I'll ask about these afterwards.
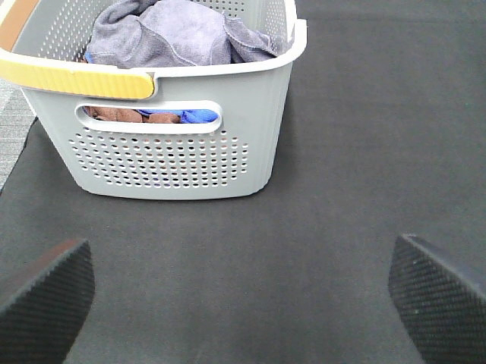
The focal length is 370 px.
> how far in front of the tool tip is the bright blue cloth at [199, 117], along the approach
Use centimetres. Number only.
31.7
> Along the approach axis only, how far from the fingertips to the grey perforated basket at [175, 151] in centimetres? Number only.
23.4
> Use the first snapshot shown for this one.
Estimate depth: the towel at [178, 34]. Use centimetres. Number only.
50.1
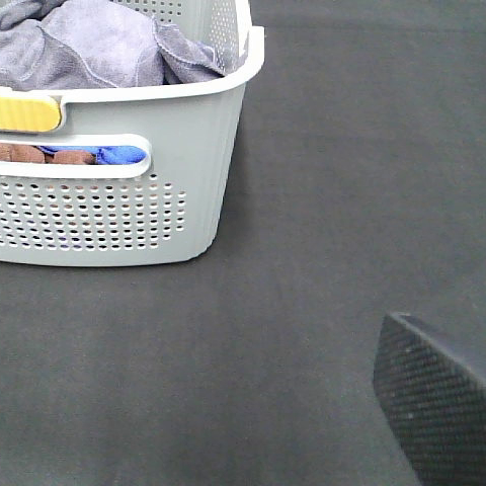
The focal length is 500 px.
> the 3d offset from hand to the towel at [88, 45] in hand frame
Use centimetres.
left: 8.2, up: 5.8, forward: 42.9
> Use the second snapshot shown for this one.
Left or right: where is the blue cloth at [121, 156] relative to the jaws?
left
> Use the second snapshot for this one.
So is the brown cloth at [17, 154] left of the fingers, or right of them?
left
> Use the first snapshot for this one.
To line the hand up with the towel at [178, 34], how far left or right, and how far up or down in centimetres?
left: 7.7, up: 5.8
